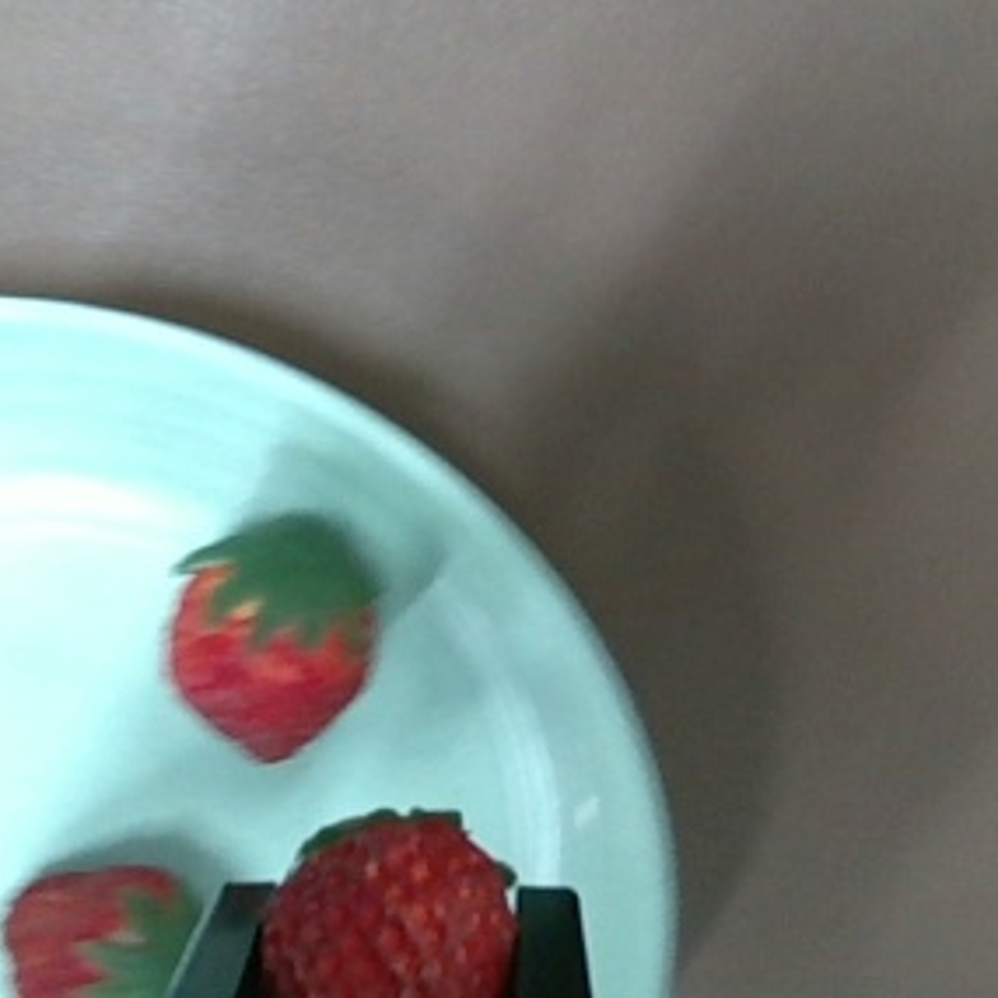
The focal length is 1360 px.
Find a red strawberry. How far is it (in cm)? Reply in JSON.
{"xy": [390, 929], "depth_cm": 13.4}
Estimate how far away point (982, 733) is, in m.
0.226
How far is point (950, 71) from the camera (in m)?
0.199
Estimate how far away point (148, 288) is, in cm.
20.6
